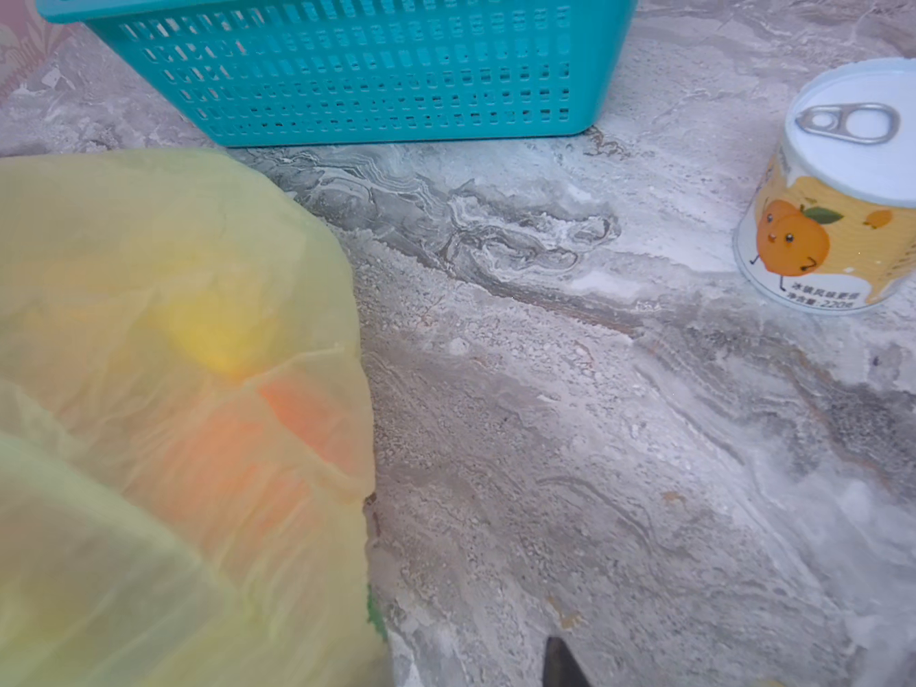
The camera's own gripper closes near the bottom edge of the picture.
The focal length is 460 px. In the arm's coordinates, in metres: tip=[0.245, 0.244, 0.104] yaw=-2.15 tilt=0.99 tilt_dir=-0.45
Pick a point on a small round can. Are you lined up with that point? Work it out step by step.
Small round can: at (906, 135)
Going straight down, the gripper lands at: (505, 669)
Gap right in the image ≈ 0.164 m
Gap up in the image ≈ 0.162 m
Image right, in the arm's axes = (cos(yaw), sin(yaw)) = (cos(-2.15), sin(-2.15)) = (-0.547, -0.837)
Image up, in the arm's axes = (-sin(yaw), cos(yaw)) = (0.837, -0.547)
Move = gap right × image right + gap up × image up = 0.164 × (-0.547, -0.837) + 0.162 × (0.837, -0.547) = (0.046, -0.226) m
Target = tip + move = (0.245, 0.244) + (0.046, -0.226) = (0.291, 0.018) m
Length of the move = √(0.046² + (-0.226)²) = 0.231 m
Lined up (within 0.02 m)? 0.231 ≥ 0.02, so no
